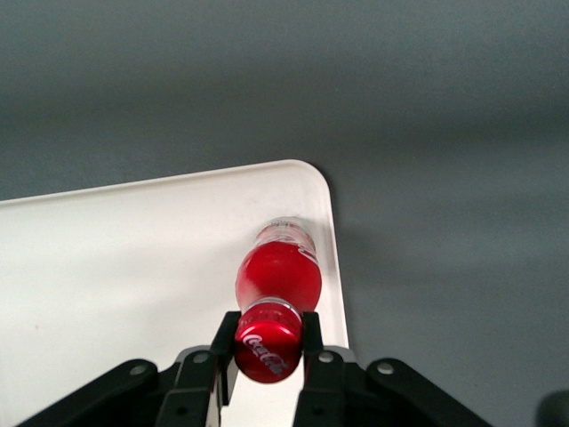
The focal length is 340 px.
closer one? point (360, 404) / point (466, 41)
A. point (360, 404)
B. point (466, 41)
A
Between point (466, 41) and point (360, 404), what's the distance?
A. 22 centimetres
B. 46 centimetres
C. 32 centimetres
C
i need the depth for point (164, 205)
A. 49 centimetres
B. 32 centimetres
B
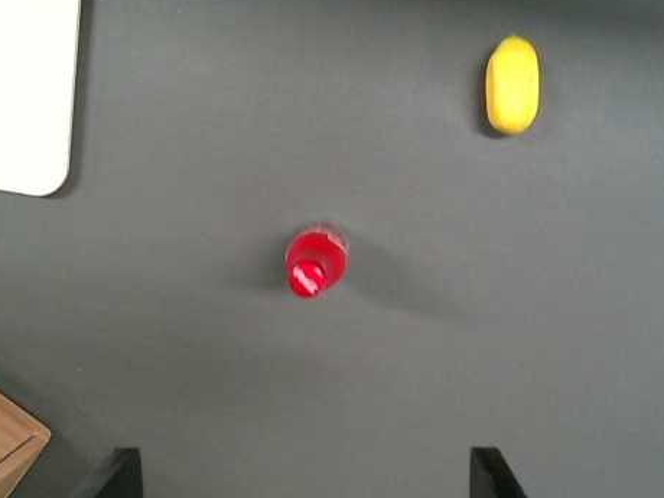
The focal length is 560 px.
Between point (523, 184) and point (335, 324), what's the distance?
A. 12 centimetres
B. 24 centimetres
B
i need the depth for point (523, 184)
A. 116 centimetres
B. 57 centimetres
B
